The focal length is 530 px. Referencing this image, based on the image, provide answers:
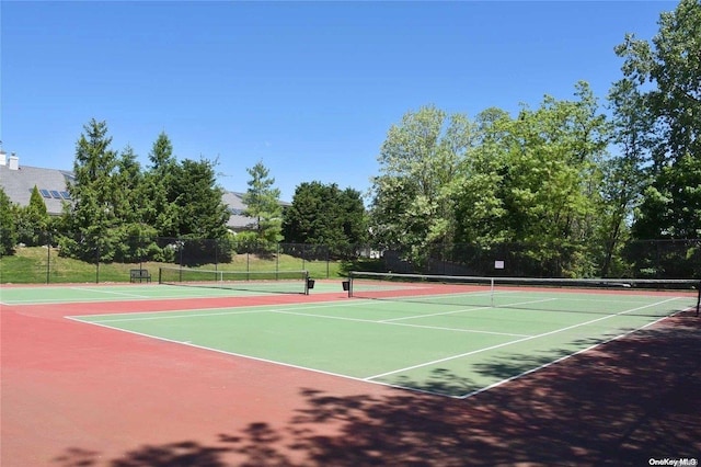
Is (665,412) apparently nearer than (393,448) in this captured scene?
No

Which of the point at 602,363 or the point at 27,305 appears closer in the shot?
the point at 602,363

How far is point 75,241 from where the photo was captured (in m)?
34.4

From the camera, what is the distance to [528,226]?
39.1 m

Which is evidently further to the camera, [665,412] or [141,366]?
[141,366]

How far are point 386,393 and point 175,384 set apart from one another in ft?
9.05

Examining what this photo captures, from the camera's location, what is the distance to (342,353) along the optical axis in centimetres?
955

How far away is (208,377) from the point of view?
7.46 m

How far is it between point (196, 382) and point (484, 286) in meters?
31.2

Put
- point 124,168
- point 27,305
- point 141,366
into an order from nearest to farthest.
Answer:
point 141,366 → point 27,305 → point 124,168

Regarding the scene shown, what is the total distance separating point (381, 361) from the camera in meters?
8.85

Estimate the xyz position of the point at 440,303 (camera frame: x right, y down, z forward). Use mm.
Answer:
(3626, 2791, 21469)

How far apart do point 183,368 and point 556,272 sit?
33.3 meters

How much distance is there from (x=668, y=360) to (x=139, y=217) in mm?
36826

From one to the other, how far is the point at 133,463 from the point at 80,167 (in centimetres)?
3802

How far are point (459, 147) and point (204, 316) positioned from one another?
117 feet

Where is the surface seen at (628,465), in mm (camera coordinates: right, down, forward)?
(2291, 1911, 4414)

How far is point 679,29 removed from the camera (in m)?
34.4

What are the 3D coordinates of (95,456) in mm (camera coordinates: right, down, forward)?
(-2105, 1842, 4422)

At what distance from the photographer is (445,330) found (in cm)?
1280

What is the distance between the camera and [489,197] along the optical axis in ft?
128

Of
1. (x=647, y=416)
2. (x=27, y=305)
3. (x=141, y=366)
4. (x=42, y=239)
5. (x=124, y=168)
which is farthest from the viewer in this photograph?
(x=124, y=168)

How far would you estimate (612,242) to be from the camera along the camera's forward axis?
116 ft
